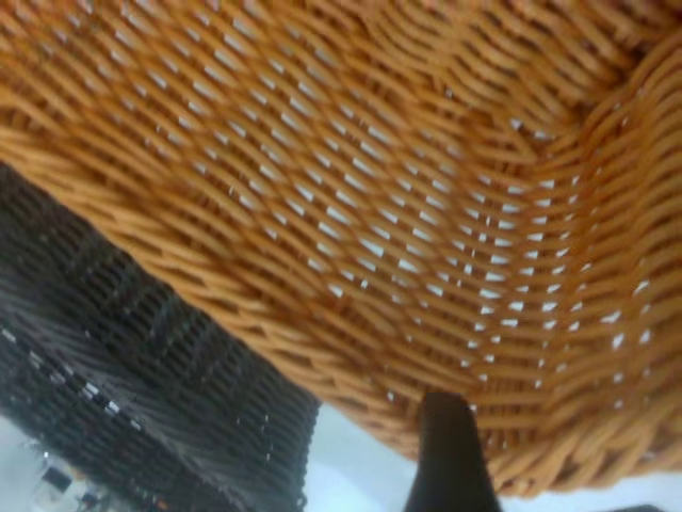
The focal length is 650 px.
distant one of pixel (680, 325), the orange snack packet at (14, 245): Orange snack packet not visible
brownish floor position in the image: Not in frame
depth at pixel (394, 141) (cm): 20.0
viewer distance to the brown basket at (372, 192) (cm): 19.5
